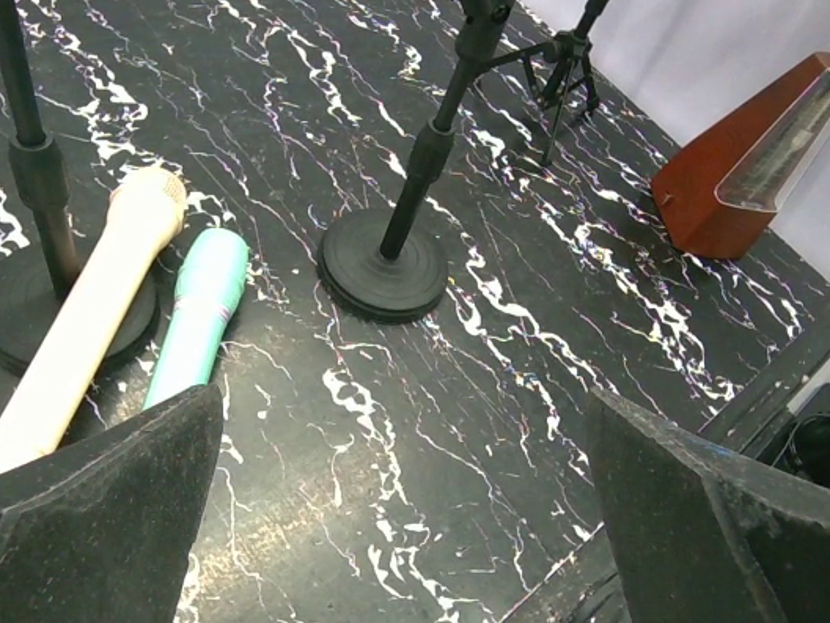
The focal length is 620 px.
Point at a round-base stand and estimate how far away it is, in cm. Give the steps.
Pixel: (374, 287)
Edge pixels: (323, 238), (441, 297)
Apparent size = sqrt((441 - 323)**2 + (297 - 238)**2) = 132 px
Physical size ~ 10.6 cm
Distance from the camera = focal length * physical size / apparent size = 620 * 10.6 / 132 = 49.8 cm
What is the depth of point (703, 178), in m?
0.619
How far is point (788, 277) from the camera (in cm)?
68.0
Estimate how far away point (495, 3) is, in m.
0.307
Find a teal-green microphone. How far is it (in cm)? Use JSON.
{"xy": [213, 271], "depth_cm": 41.6}
